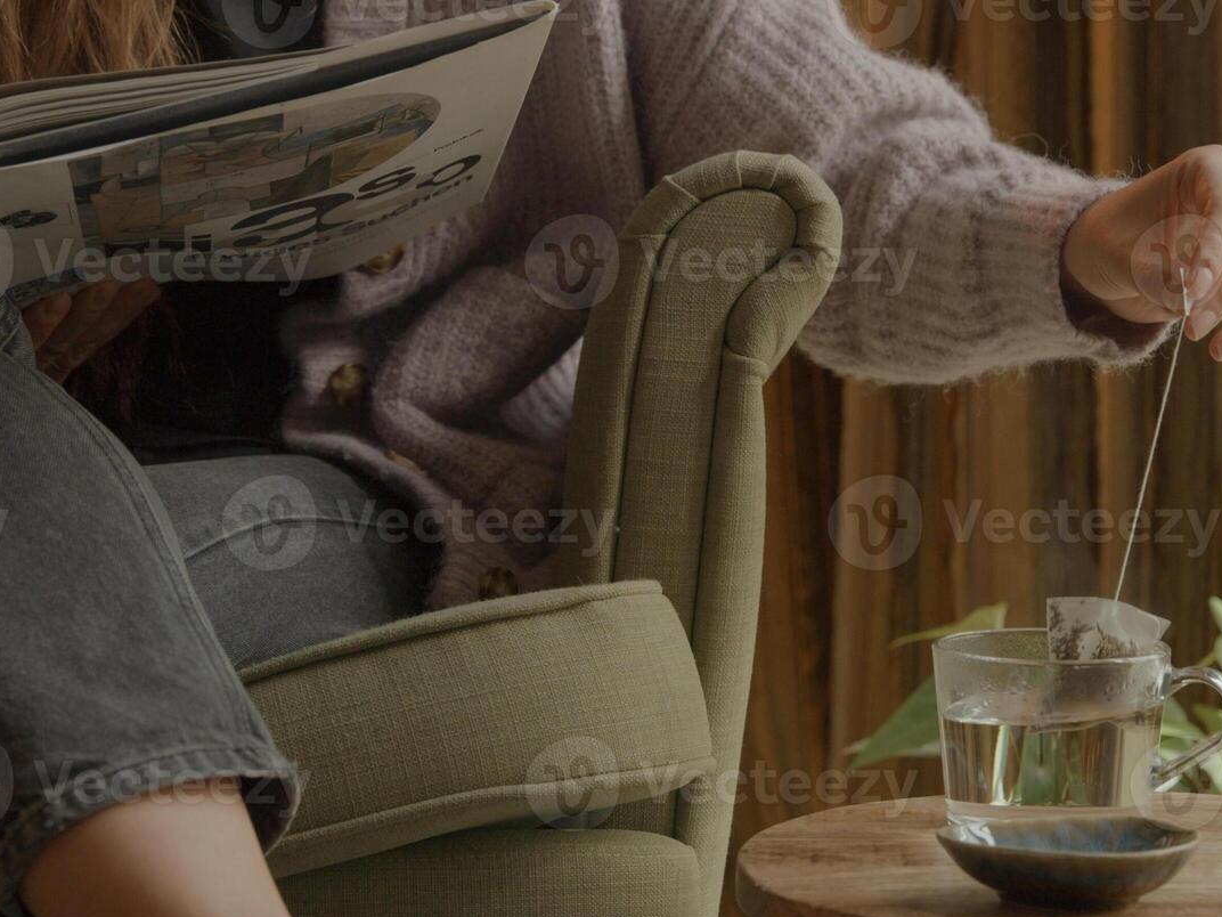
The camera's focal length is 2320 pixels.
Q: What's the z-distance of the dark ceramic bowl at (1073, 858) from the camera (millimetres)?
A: 843 mm
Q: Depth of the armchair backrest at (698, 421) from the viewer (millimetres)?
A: 1161 mm
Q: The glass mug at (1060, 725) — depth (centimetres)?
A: 89.1 cm
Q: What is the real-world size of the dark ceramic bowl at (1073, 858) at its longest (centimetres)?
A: 8.8 cm
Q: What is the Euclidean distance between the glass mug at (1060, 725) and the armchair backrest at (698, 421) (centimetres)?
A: 33.7 cm
